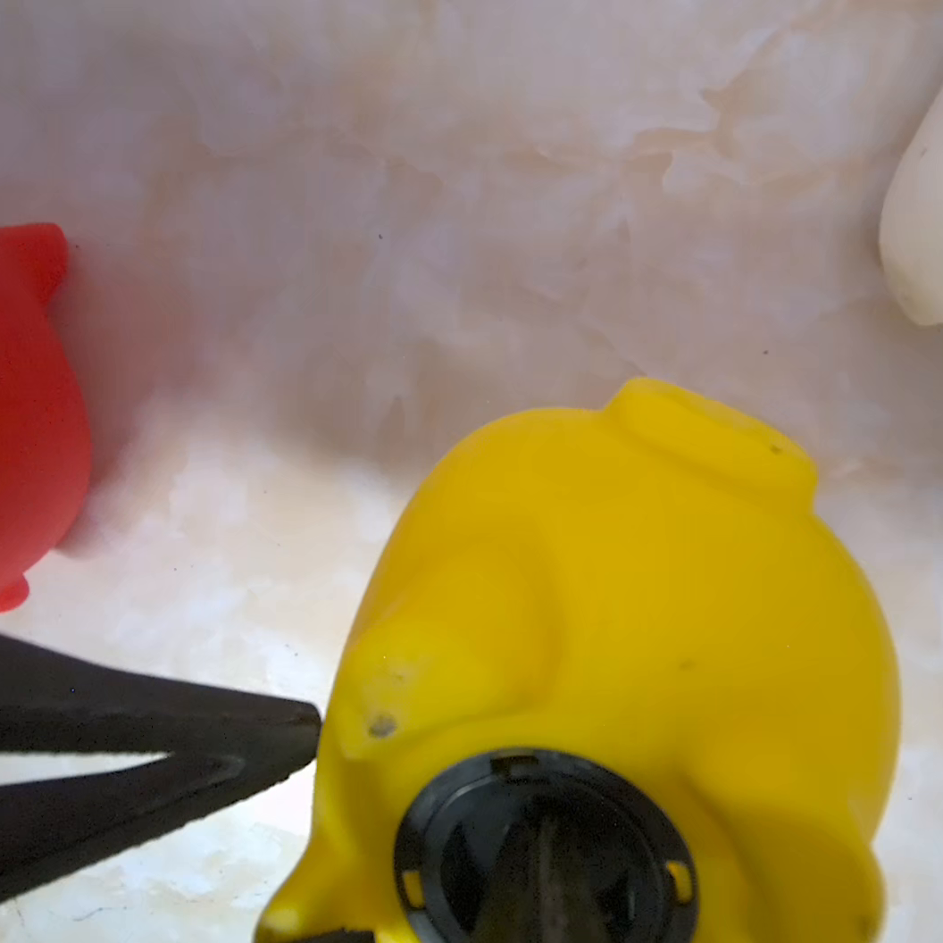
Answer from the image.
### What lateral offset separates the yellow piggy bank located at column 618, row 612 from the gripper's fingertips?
right: 1.0 cm

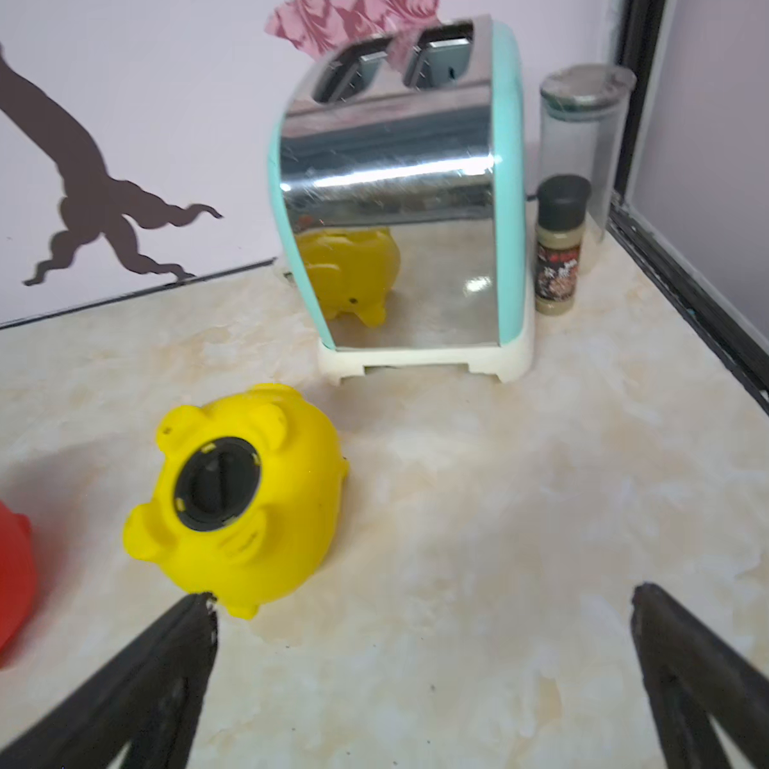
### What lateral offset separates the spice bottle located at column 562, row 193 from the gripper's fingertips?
right: 10.8 cm

